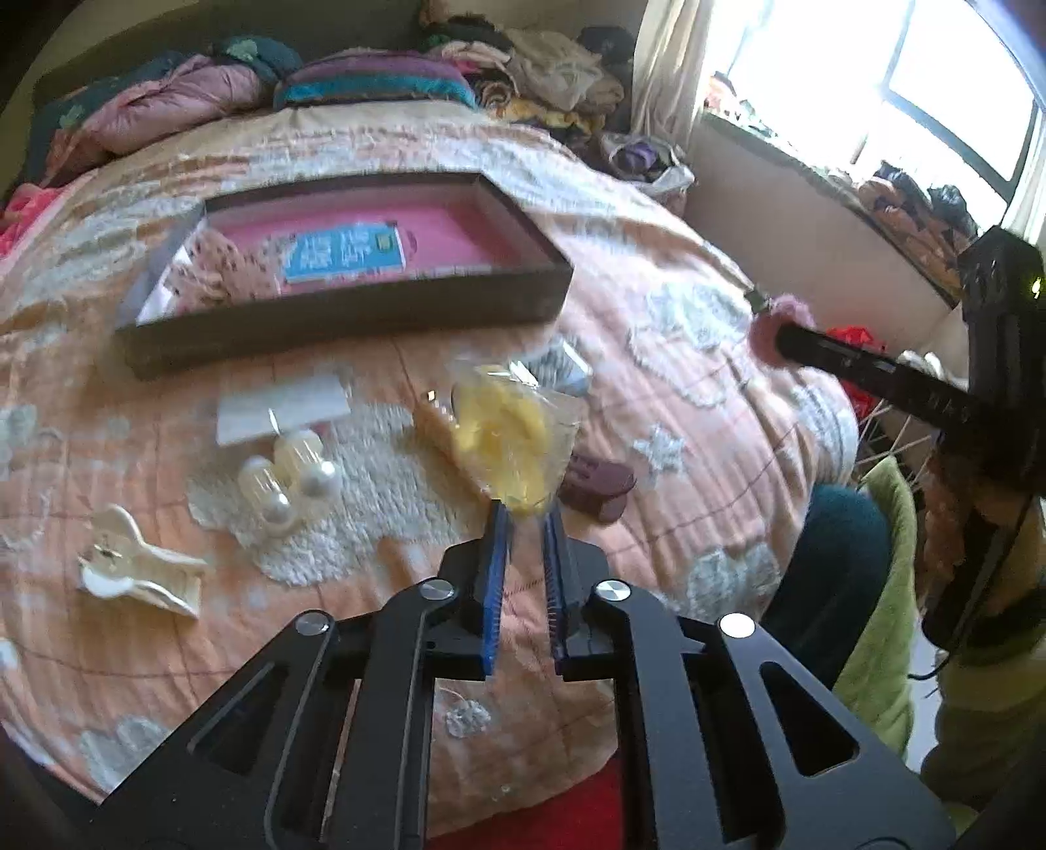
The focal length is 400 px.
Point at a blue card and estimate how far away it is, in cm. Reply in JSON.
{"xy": [342, 252], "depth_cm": 27.7}
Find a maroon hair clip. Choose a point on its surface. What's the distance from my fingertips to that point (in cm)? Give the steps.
Where the fingertips would meet: at (520, 521), depth ≈ 13.1 cm
Maroon hair clip: at (597, 481), depth ≈ 19.4 cm
Forward = object depth - fingertip depth = 19.4 - 13.1 = 6.3 cm
Right of the fingertips ≈ 3.7 cm
Down from the fingertips ≈ -0.3 cm
Straight-line distance = √(forward² + right² + down²) = √(6.3² + 3.7² + (-0.3)²) = 7.3 cm
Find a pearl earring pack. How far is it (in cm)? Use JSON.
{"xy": [287, 478], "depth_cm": 14.5}
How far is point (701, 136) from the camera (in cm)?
137.4
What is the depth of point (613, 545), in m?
0.189
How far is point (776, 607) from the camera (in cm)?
21.7
